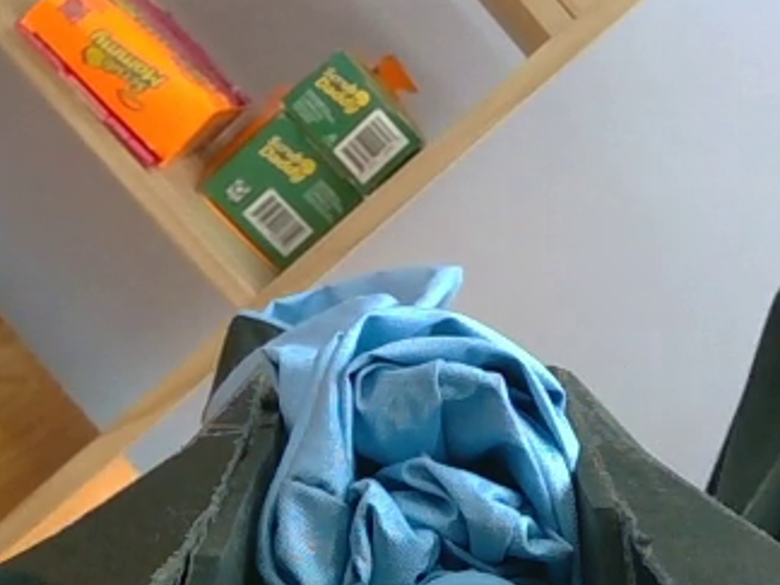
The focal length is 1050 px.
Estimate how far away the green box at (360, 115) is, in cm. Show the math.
Real size ≈ 4.9 cm
Edge pixels: (320, 152), (386, 92)
Apparent size = √((386 - 320)² + (152 - 92)²) = 89 px
Distance from the camera = focal length × real size / apparent size = 1050 × 4.9 / 89 = 57.8 cm
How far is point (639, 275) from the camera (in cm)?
78.5
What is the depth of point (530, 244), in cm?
78.7
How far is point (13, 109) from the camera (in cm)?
77.9
